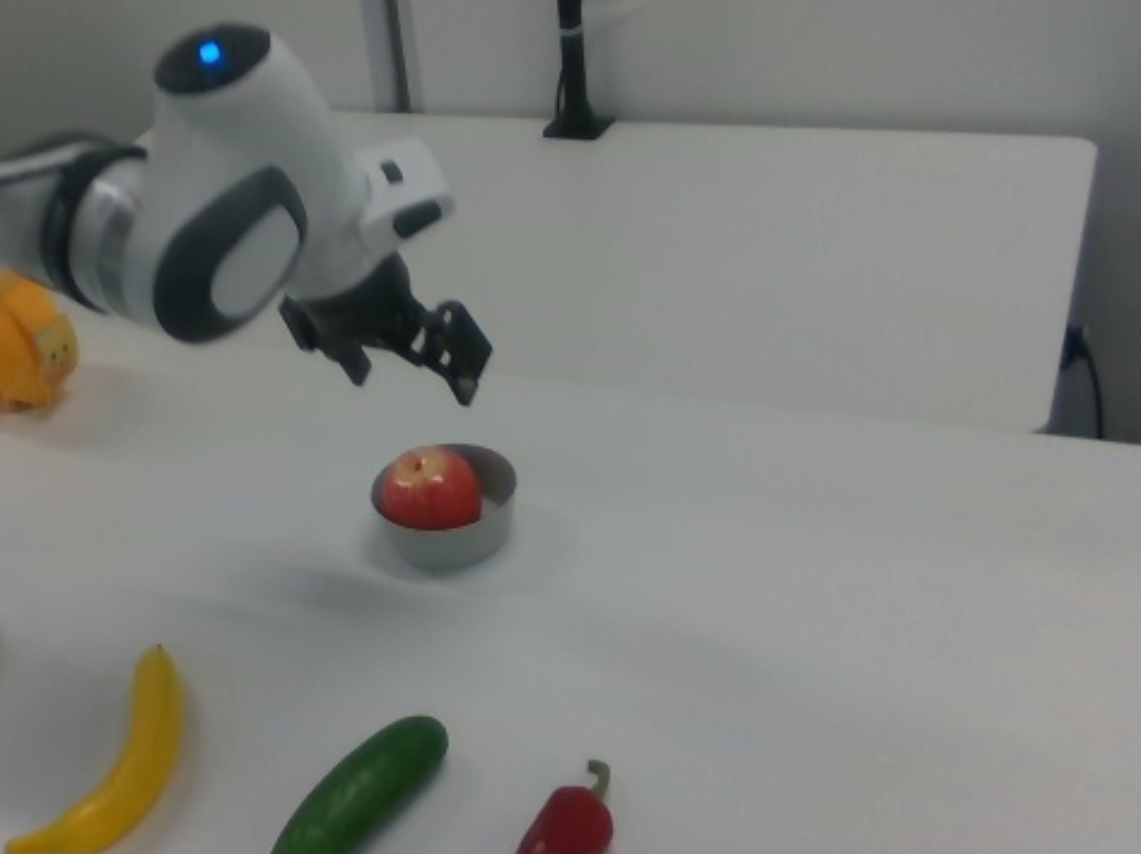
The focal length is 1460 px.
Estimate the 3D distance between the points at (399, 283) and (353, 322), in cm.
4.0
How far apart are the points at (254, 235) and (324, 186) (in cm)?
7.6
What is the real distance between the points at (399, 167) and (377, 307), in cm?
9.3
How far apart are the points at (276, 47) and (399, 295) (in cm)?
20.9
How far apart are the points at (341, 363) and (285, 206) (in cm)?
26.2
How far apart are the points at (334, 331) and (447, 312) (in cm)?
7.7
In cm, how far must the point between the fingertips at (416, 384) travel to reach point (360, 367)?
4.5
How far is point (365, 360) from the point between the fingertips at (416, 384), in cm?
4.5
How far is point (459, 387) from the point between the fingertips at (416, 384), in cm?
5.5
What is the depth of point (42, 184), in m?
0.857
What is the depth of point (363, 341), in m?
1.034
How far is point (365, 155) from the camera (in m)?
0.936
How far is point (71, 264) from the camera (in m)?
0.848
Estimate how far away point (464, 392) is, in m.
1.050
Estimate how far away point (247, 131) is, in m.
0.814
